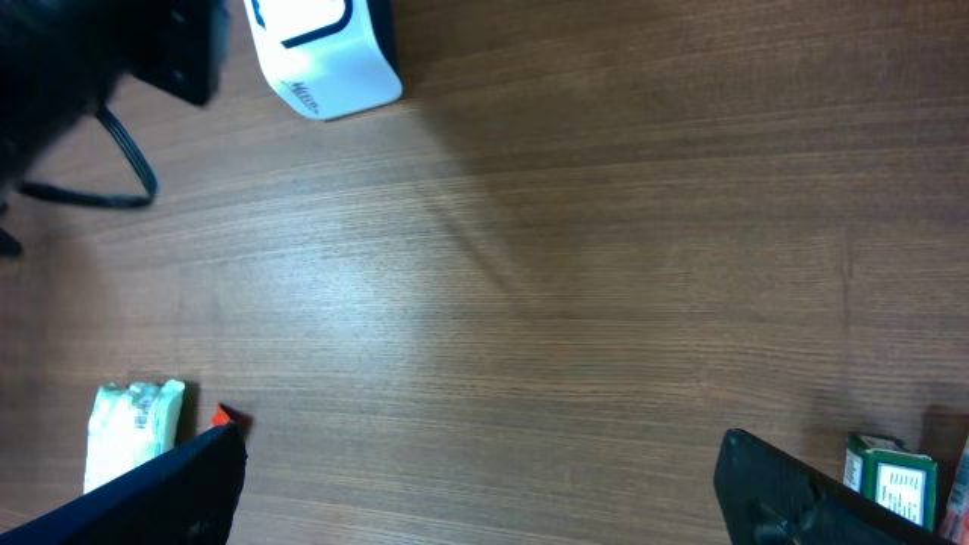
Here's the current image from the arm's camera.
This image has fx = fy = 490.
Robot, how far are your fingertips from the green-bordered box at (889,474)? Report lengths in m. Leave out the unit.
0.239

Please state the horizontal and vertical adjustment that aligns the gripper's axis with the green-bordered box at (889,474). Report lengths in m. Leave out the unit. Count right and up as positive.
0.190, -0.109

